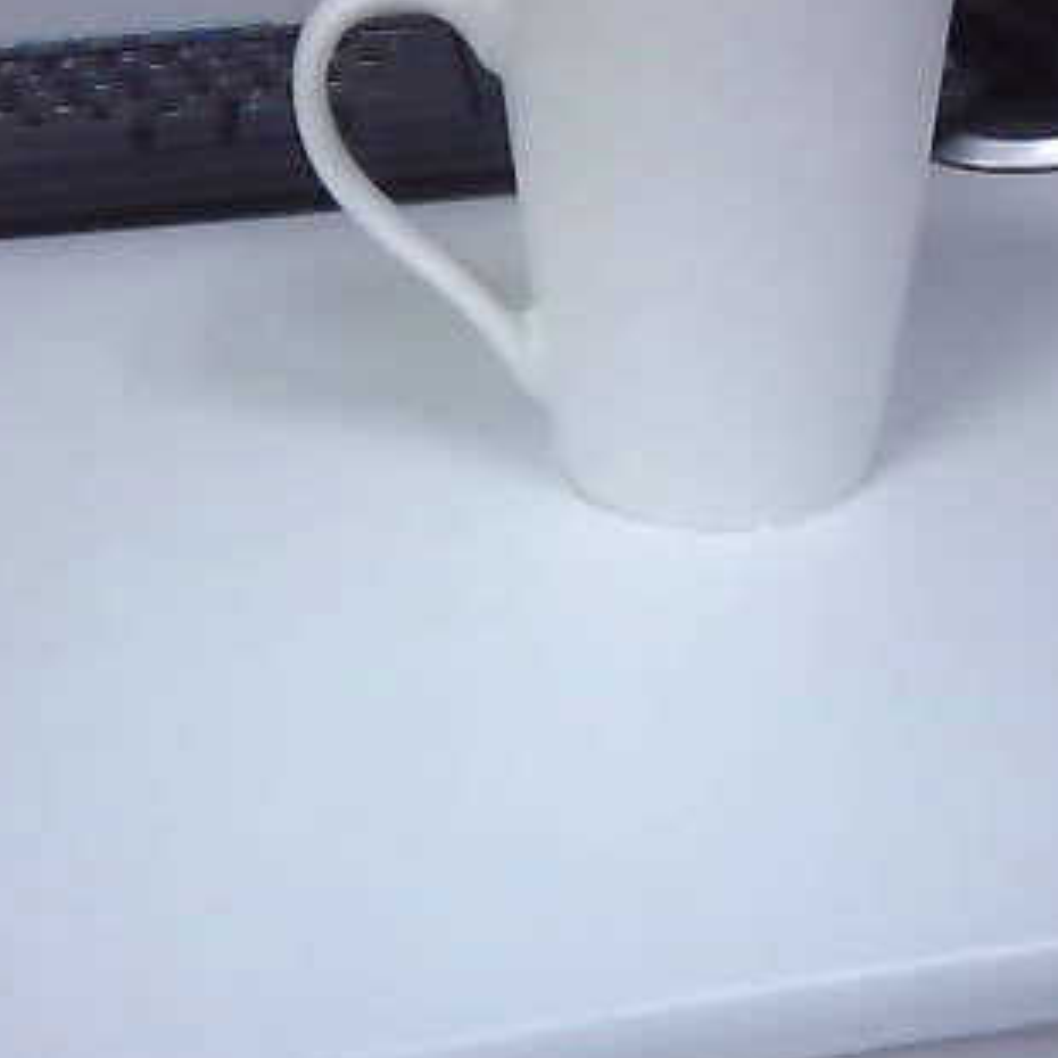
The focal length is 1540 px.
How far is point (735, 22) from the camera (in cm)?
24.8
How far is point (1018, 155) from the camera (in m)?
0.465
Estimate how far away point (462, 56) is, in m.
0.489
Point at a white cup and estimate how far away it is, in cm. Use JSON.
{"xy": [691, 175], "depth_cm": 26.5}
